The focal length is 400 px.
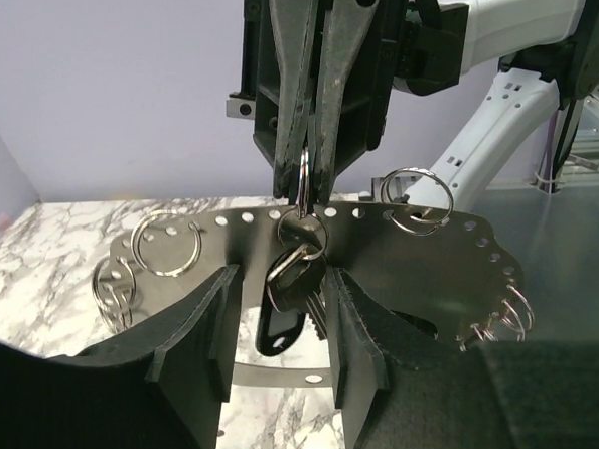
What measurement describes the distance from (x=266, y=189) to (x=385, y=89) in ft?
2.118

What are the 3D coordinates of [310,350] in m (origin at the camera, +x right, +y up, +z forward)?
(0.013, -0.154, 0.481)

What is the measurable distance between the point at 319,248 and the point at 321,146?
38 millimetres

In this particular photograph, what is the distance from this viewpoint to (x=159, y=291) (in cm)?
15.3

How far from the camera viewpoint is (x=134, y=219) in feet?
2.493

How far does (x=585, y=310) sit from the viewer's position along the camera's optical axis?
476 millimetres

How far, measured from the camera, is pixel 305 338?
1.630ft

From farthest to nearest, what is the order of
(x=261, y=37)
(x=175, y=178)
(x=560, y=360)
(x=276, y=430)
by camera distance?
(x=175, y=178), (x=276, y=430), (x=261, y=37), (x=560, y=360)

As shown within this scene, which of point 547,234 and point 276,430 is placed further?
point 547,234

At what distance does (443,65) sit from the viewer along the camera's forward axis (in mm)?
278

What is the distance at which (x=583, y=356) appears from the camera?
0.034 meters

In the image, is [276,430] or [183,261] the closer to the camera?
[183,261]

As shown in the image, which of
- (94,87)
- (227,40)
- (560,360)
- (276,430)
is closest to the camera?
(560,360)

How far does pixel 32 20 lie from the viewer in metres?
0.653

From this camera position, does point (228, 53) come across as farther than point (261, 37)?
Yes

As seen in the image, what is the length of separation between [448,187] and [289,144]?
33.6cm

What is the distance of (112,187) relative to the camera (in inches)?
33.40

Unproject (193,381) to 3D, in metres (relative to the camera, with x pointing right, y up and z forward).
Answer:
(-0.025, -0.036, 0.091)

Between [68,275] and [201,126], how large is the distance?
13.62 inches

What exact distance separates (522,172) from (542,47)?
33.5cm

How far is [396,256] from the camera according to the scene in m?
0.150

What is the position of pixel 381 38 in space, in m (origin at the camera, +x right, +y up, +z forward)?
(0.035, 0.079, 0.168)
